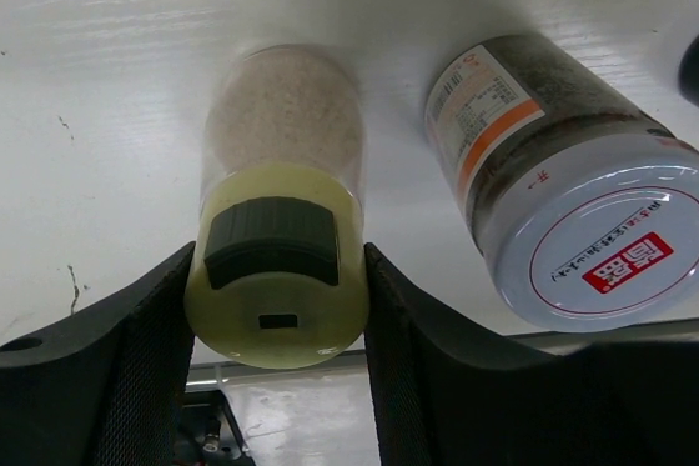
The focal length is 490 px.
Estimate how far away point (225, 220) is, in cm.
11.9
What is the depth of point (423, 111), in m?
0.21
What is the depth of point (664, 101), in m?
0.20
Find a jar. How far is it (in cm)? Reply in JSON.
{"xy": [576, 189], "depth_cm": 11.6}
